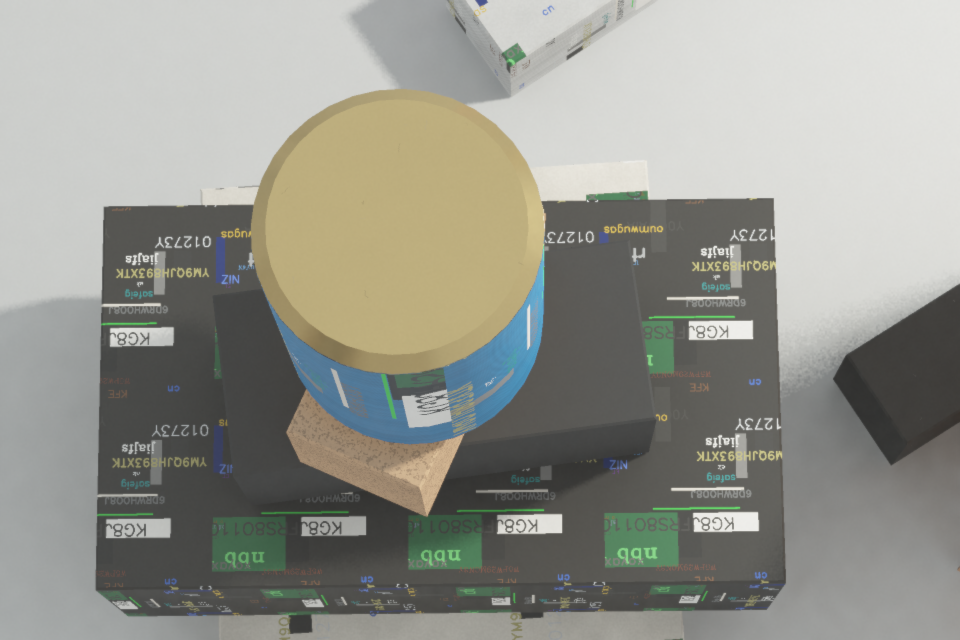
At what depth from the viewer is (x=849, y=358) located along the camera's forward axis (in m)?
0.978

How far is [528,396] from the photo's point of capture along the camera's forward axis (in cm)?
85.5

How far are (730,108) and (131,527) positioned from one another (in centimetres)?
28.7

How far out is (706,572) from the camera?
0.902 metres

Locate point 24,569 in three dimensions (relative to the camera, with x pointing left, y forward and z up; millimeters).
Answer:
(165, 1011, -90)

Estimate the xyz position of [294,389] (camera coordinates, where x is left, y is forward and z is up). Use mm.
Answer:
(57, 856, -21)

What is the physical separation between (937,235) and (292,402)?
11.52 inches

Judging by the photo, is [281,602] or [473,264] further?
[281,602]

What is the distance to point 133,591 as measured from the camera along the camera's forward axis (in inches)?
35.80

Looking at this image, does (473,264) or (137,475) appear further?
(137,475)

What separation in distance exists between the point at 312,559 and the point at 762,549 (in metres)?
0.146

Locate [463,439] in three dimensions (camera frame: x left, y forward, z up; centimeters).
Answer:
(0.5, 85.2, -3.6)

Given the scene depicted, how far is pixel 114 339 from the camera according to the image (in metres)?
0.922

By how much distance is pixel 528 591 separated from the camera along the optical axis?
918 millimetres

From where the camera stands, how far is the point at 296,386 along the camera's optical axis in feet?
2.810

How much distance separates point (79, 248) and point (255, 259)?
0.347 metres

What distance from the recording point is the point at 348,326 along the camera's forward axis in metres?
0.694

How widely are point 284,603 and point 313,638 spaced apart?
37mm

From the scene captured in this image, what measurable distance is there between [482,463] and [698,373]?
0.081m

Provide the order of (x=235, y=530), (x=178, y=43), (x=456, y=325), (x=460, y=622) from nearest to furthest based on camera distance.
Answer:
(x=456, y=325) → (x=235, y=530) → (x=460, y=622) → (x=178, y=43)

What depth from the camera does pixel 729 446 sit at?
91.1 centimetres

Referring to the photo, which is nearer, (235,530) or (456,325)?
(456,325)

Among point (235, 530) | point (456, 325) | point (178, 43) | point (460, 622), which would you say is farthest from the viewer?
point (178, 43)
